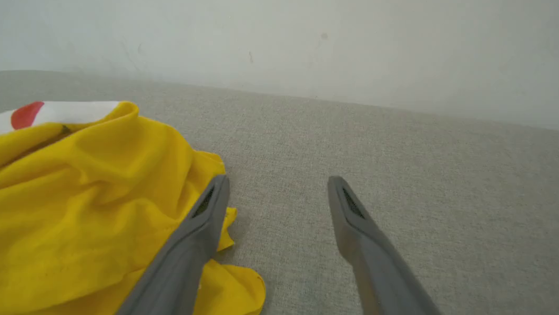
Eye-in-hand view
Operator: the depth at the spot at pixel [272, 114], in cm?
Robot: Around 31.0 centimetres.
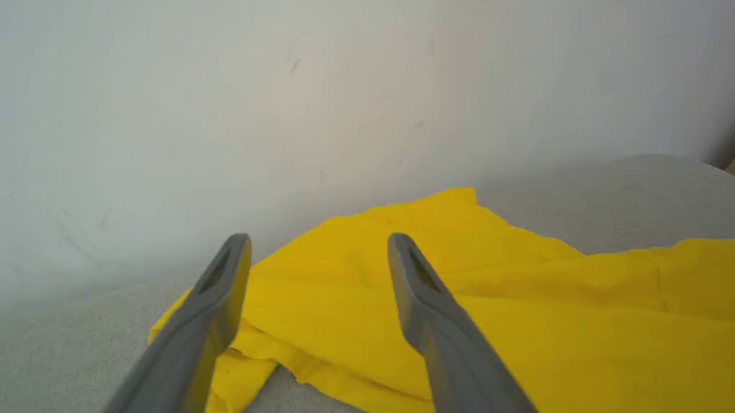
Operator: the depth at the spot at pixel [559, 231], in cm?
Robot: Around 35.5 centimetres.
